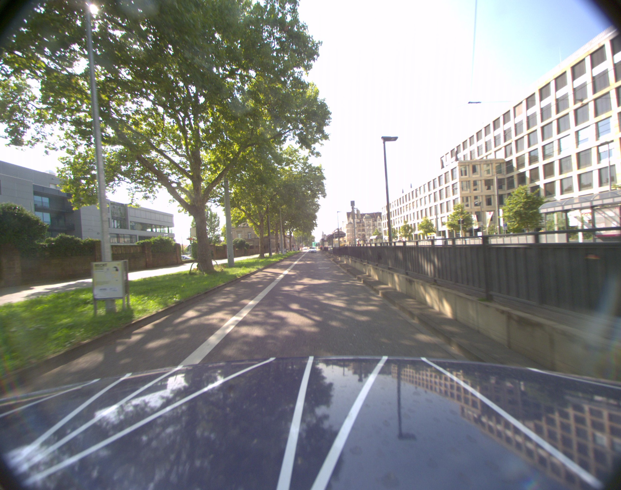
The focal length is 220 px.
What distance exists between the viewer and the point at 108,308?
6.14m

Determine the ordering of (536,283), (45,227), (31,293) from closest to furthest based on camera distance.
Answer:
(536,283)
(31,293)
(45,227)

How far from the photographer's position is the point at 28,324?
194 inches

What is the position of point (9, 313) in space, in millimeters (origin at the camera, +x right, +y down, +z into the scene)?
(-7506, 1644, 5409)

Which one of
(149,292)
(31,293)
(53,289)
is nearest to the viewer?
(149,292)

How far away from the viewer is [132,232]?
2382 inches

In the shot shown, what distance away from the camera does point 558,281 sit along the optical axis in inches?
86.8

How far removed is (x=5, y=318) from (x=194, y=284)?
458cm

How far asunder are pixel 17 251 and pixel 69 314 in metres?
11.2

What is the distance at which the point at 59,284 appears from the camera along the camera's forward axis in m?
12.4

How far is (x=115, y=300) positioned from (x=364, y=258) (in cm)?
918

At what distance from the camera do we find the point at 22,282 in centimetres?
1167

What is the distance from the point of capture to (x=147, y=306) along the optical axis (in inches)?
235

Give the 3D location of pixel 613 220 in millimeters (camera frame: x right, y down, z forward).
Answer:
(17547, -1539, 12685)

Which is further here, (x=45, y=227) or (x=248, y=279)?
(x=45, y=227)

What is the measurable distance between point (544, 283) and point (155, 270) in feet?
75.1

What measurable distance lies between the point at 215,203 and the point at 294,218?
81.7 ft

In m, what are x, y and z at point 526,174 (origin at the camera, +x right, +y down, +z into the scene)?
(45.75, -15.50, 46.35)

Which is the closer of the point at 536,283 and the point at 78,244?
the point at 536,283

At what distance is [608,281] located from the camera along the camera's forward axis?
5.95ft

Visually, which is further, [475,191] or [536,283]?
[475,191]

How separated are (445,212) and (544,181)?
59.7 ft

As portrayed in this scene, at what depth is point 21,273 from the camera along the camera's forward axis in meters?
11.7
